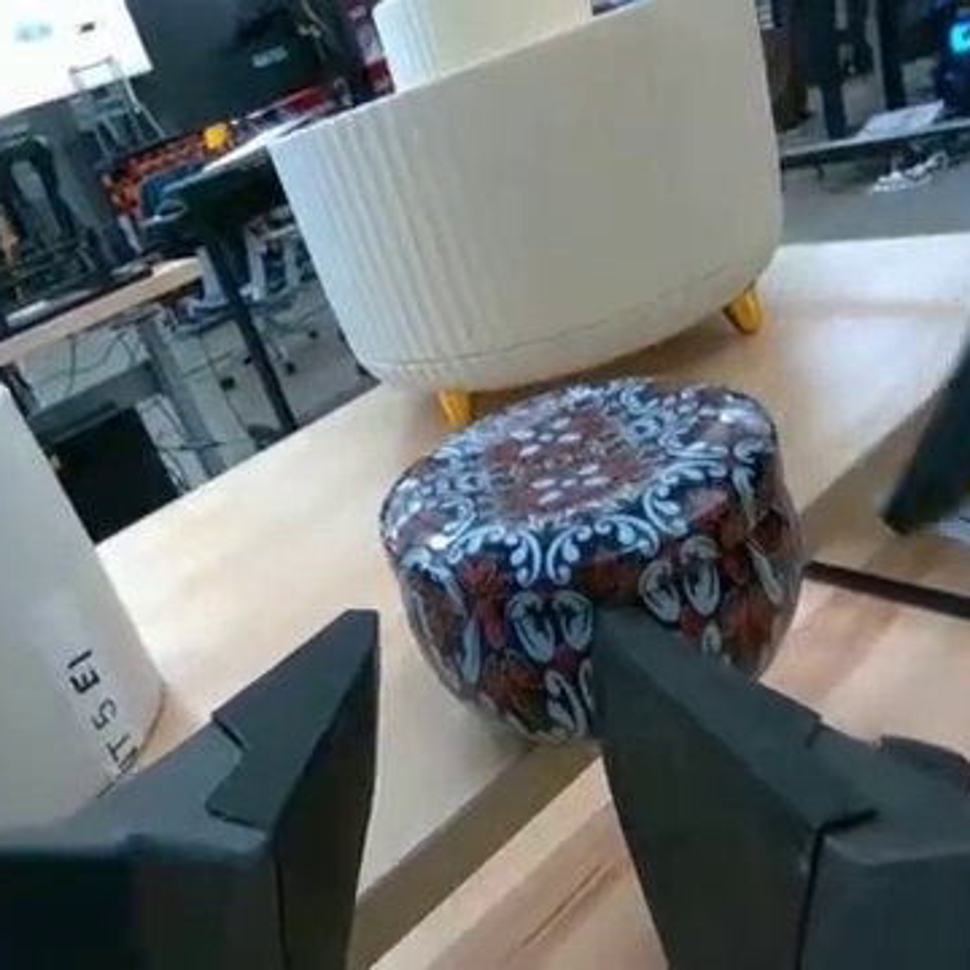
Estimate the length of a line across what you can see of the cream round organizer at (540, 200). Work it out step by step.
True size ≈ 14.0 cm
Edges: (289, 195), (780, 195)
Size in pixels = 780 - 289 = 491 px
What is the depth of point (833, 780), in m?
0.07
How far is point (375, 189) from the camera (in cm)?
22.8
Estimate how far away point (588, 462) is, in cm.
12.7
